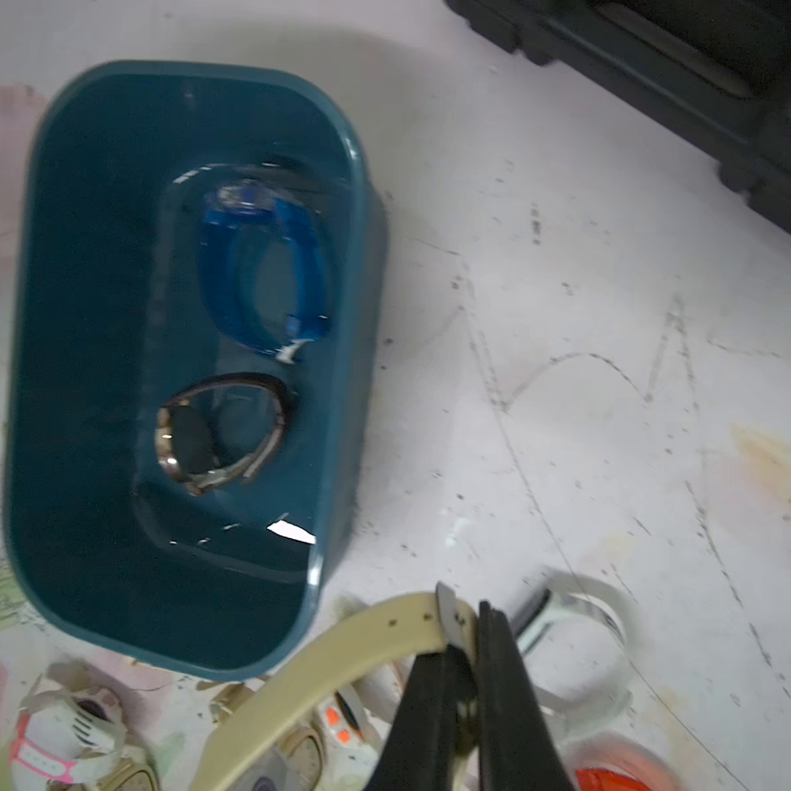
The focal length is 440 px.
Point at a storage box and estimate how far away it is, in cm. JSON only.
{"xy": [38, 410], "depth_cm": 21.5}
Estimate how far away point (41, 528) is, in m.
0.219
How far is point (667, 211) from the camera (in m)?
0.215
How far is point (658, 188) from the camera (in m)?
0.215
